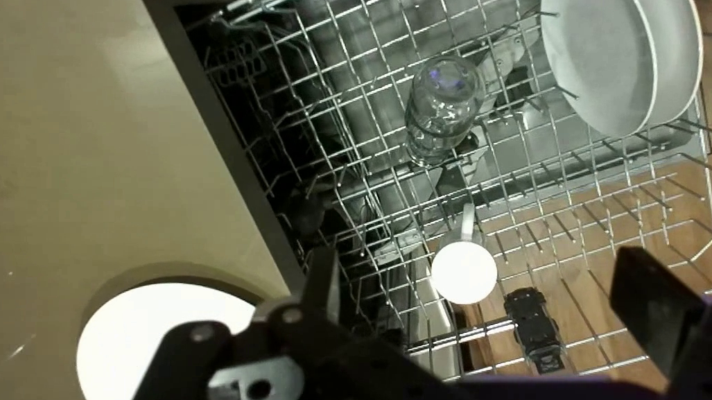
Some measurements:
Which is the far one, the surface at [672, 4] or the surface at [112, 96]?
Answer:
The surface at [672, 4].
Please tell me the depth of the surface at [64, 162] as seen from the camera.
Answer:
Approximately 38.6 centimeters.
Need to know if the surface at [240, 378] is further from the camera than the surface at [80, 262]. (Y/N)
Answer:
N.
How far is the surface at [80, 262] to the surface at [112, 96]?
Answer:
Approximately 14.2 centimeters.
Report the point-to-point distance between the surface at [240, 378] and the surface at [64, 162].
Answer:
Approximately 33.9 centimeters.
